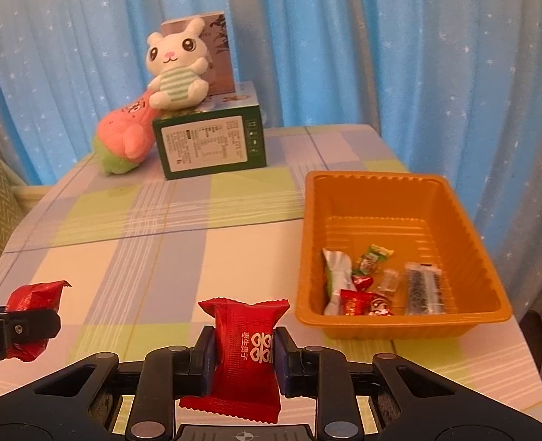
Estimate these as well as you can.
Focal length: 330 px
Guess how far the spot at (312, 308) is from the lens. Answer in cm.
29.4 cm
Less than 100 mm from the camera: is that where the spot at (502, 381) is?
no
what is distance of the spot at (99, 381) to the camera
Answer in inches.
2.6 in
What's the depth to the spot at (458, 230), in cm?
37.1 cm
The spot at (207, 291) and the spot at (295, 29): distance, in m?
0.724 m
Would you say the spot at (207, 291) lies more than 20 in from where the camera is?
no
